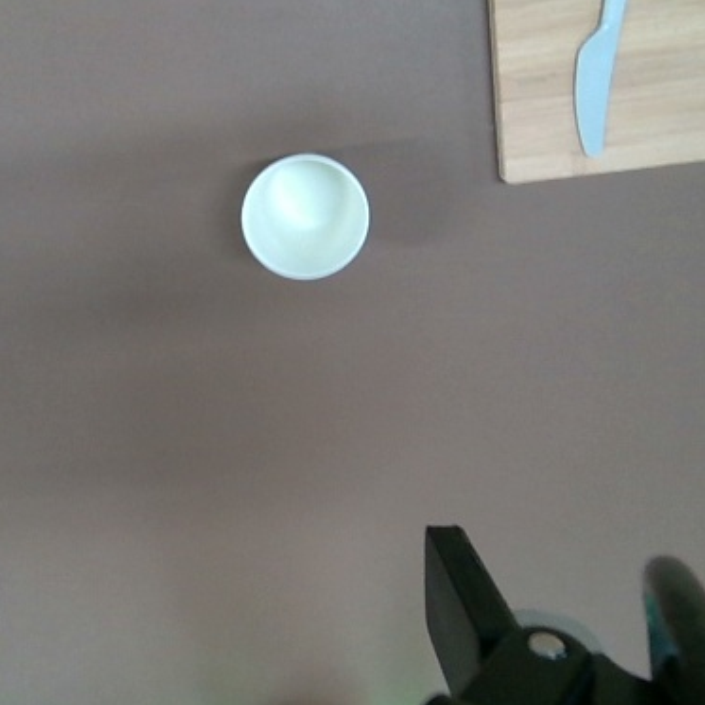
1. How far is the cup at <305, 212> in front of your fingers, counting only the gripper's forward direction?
Still 31.4 centimetres.
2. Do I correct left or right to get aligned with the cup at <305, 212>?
Pretty sure it's right.
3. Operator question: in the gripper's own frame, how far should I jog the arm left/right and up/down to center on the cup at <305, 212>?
Move 4.4 centimetres right and 6.3 centimetres up.
